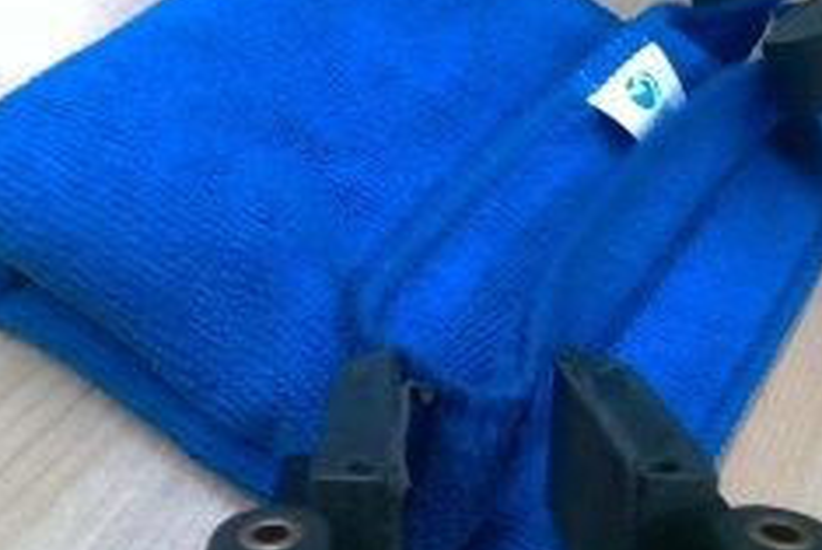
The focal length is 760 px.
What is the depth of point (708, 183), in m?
0.155
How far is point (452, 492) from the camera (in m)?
0.095
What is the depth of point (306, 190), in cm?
13.3
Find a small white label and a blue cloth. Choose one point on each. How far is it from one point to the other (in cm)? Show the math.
Small white label: at (641, 92), depth ≈ 14.8 cm
Blue cloth: at (313, 176), depth ≈ 13.5 cm
Difference in the image plane ≈ 6.6 cm
Depth difference = 14.8 − 13.5 = 1.3 cm
Distance = √(difference in the image plane² + depth difference²) = √(6.6² + 1.3²) = 6.7 cm
